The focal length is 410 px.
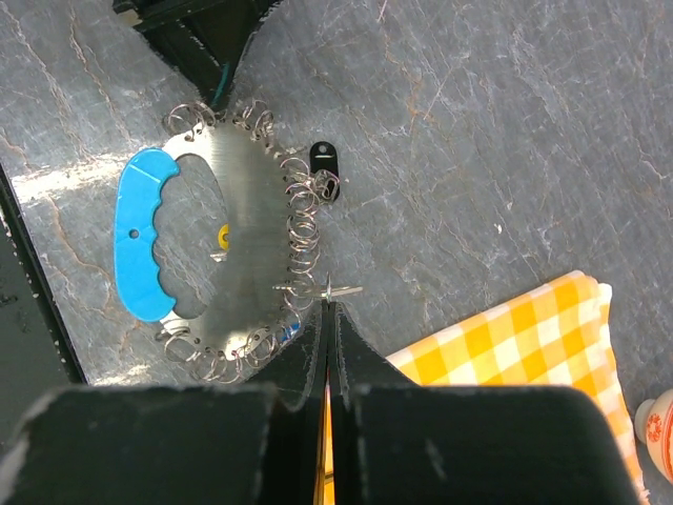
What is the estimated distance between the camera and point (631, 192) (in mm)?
442

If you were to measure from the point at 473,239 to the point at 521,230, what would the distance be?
0.183ft

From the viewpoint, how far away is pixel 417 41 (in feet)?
1.160

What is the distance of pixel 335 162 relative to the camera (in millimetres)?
322

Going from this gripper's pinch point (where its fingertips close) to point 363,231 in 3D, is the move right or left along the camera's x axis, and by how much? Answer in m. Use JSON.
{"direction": "right", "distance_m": 0.025}

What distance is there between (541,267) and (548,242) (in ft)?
0.088

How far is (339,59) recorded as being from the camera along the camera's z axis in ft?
1.075

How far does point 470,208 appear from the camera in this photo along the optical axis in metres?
0.368

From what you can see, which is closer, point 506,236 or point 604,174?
point 506,236

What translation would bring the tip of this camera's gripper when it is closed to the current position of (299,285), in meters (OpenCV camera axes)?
(-0.025, 0.004, 0.162)

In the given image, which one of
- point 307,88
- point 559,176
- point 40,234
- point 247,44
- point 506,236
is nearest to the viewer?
point 247,44

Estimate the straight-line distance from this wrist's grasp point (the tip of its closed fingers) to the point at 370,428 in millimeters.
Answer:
115

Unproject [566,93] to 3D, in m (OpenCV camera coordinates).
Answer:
(0.234, -0.162, 0.412)

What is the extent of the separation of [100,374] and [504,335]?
32.0cm

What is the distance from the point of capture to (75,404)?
0.033m

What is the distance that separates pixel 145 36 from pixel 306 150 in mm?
134

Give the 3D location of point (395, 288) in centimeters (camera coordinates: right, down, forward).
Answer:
(5.0, 2.9, 34.0)

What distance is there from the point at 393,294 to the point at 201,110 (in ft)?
0.664

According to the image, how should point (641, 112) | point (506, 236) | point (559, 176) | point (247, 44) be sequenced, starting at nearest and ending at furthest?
point (247, 44) → point (506, 236) → point (559, 176) → point (641, 112)

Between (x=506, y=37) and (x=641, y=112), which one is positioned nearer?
(x=506, y=37)

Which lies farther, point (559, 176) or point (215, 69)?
point (559, 176)

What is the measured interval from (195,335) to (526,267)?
300mm

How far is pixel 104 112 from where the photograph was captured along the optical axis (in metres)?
0.269

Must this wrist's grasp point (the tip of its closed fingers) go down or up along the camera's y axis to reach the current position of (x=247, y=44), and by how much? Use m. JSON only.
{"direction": "up", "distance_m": 0.137}

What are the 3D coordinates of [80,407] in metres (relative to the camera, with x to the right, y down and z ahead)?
(-0.021, 0.013, 0.033)

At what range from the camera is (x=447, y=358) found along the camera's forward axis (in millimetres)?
344

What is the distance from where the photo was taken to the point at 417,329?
1.136 feet
